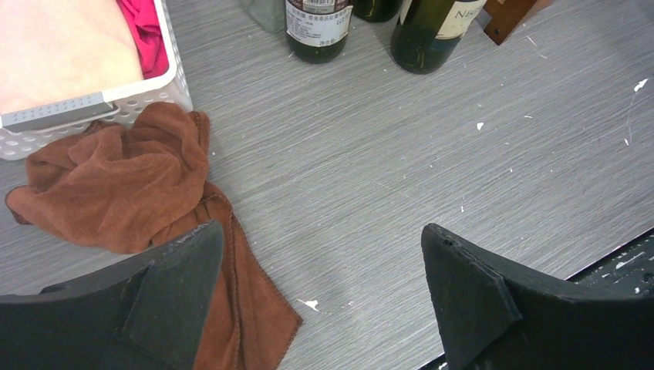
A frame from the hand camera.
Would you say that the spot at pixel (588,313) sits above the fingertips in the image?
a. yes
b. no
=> b
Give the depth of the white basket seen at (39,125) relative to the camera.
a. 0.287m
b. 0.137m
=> a
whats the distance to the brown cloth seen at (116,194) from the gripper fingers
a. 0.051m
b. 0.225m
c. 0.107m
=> b
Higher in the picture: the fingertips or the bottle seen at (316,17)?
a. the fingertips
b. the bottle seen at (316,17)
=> b
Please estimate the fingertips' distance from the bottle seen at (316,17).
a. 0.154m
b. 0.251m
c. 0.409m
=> b
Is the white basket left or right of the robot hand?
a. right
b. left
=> b
